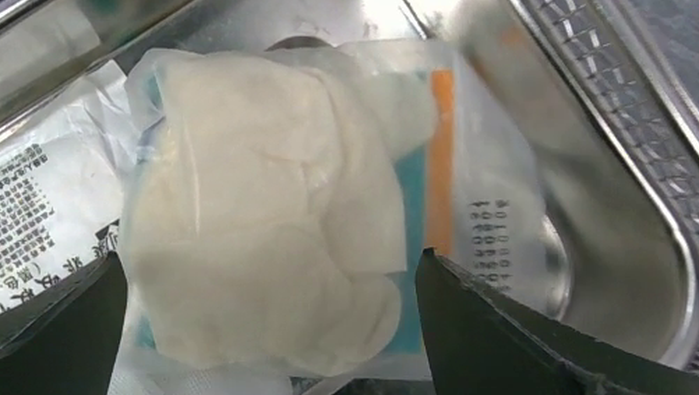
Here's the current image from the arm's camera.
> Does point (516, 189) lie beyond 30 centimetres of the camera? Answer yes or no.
no
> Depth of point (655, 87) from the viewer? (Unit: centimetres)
Depth: 13.8 centimetres.
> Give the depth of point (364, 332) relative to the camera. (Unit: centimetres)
It's roughly 16.3 centimetres from the lens.
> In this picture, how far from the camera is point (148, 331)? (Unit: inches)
Close to 6.0 inches.
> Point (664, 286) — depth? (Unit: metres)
It's roughly 0.151 metres from the lens.
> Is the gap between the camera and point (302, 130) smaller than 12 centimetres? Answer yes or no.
no
